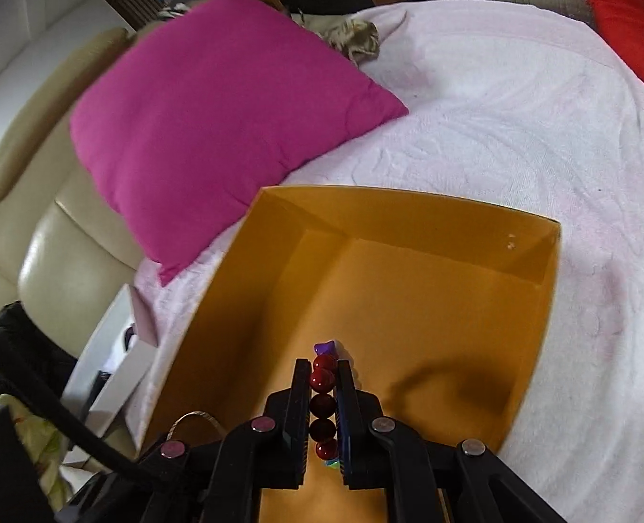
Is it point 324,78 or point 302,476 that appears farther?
point 324,78

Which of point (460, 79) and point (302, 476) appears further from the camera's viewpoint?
point (460, 79)

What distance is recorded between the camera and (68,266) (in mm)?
354

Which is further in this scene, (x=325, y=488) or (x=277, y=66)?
(x=277, y=66)

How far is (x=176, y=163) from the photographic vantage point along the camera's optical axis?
28.1 centimetres

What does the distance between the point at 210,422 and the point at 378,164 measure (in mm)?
285

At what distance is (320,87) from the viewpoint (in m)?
0.30

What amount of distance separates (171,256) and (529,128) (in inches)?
16.86

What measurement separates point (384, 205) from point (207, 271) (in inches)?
9.07

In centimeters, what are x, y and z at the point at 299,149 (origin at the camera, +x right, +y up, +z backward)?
(-2.5, 12.6, -31.1)

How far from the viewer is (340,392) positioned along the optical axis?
9.5cm

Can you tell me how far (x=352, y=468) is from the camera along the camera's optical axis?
0.06 m

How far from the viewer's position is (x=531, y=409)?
0.370 feet

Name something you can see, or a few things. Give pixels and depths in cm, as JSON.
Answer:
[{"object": "orange box", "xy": [409, 222], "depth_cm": 16.7}]

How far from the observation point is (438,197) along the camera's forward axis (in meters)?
0.13

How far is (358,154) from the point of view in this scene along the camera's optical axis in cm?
30.3

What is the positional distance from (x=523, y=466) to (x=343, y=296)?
163mm

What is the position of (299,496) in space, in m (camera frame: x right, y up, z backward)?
(-0.014, -0.150, -0.143)
